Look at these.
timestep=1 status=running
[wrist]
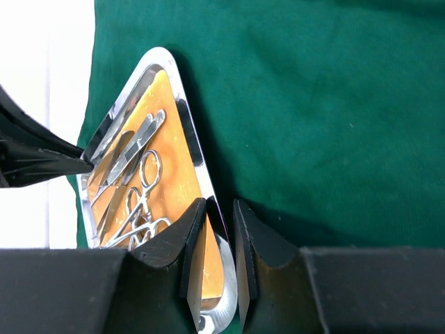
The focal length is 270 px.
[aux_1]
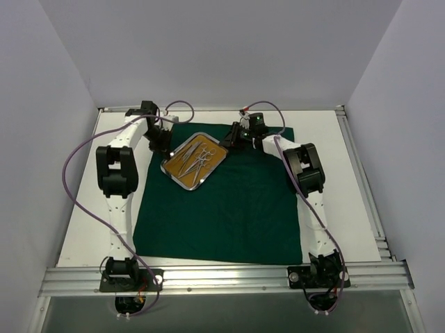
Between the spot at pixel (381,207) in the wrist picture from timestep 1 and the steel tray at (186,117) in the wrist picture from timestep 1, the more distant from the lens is the steel tray at (186,117) in the wrist picture from timestep 1.
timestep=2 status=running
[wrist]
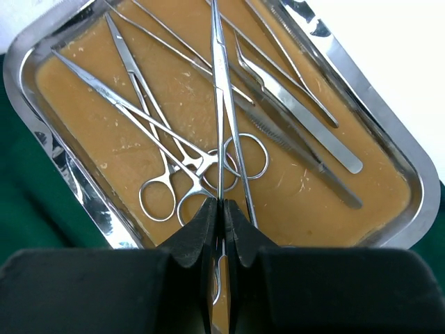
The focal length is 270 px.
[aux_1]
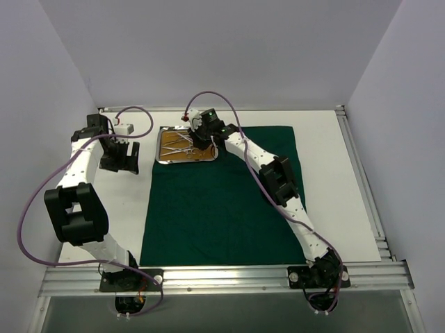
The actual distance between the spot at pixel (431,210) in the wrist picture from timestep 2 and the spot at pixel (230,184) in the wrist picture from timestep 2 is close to 12.7 cm.
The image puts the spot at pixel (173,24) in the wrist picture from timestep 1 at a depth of 18.7 cm.
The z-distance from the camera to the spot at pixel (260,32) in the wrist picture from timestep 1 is 12.9 cm.
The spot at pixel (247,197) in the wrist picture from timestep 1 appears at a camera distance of 14.1 cm.
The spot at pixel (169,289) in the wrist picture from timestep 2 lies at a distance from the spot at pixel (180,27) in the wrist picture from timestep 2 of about 17.9 cm.
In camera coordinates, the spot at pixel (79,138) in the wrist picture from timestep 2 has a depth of 18.2 cm.
